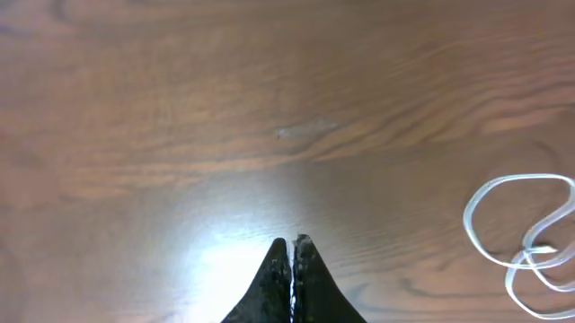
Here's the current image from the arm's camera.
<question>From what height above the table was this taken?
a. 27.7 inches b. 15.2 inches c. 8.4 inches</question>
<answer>b</answer>
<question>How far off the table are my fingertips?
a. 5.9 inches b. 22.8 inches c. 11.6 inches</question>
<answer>c</answer>
